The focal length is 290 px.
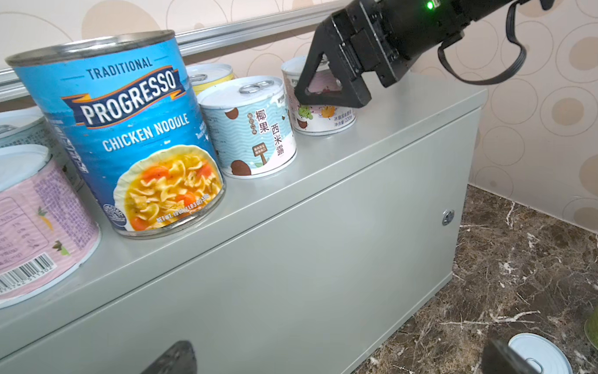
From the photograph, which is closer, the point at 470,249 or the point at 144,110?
the point at 144,110

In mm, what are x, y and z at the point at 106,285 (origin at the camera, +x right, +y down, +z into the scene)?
(-119, 58, 203)

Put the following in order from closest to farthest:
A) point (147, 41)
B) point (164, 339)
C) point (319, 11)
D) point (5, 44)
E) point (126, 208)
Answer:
point (147, 41), point (126, 208), point (164, 339), point (5, 44), point (319, 11)

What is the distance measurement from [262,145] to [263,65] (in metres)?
0.422

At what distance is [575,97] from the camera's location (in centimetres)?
54.1

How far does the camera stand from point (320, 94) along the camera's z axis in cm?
26.9

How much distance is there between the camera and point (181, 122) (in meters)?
0.200

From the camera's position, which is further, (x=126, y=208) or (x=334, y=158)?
(x=334, y=158)

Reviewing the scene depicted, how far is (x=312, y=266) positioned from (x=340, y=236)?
4.1 cm

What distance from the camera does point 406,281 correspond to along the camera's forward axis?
0.430 m

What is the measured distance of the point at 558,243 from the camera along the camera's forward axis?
54.2 cm

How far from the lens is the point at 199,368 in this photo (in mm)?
275

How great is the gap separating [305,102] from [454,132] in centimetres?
20.2

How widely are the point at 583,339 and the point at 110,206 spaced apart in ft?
2.105

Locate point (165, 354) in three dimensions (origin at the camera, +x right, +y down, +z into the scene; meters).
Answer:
(-0.037, 0.045, 0.089)

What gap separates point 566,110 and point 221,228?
74.9 centimetres

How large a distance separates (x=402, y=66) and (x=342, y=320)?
0.292 metres

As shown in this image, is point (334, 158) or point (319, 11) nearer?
point (334, 158)

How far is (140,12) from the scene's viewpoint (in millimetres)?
477

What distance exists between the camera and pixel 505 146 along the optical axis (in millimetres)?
697

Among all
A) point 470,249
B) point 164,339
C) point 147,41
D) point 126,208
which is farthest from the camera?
point 470,249

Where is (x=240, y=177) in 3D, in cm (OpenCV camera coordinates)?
(-4.9, -0.8, 26.5)

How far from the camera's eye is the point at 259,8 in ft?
1.885
